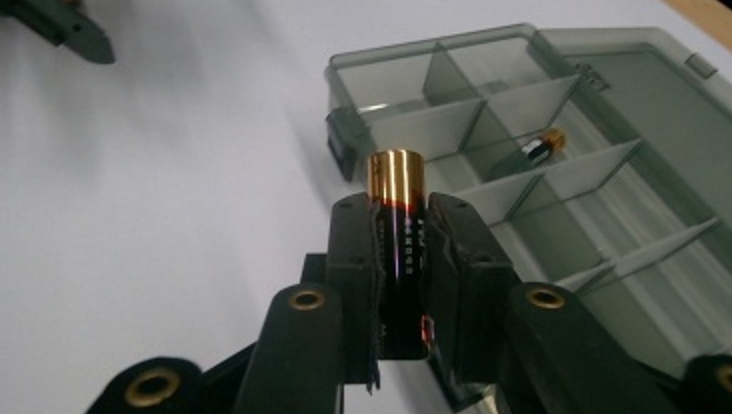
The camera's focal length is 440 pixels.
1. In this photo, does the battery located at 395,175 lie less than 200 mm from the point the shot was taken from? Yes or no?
Yes
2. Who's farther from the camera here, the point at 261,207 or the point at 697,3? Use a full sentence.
Between the point at 261,207 and the point at 697,3, the one lying at greater depth is the point at 697,3.
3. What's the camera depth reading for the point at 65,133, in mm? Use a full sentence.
The camera sees the point at 65,133 at a depth of 228 mm.
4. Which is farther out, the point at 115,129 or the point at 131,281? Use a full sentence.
Of the pair the point at 115,129 and the point at 131,281, the one farther out is the point at 115,129.
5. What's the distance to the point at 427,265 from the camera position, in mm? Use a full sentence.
The distance from the camera to the point at 427,265 is 90 mm.
